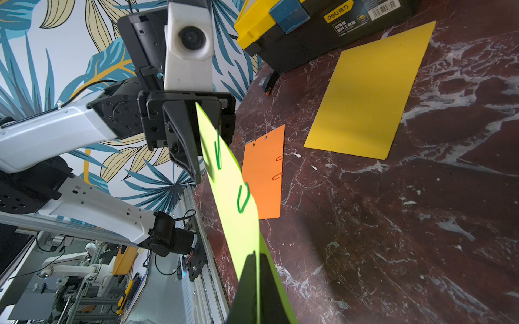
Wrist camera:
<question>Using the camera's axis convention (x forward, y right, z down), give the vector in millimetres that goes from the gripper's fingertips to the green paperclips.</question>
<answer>[5, -7, -31]</answer>
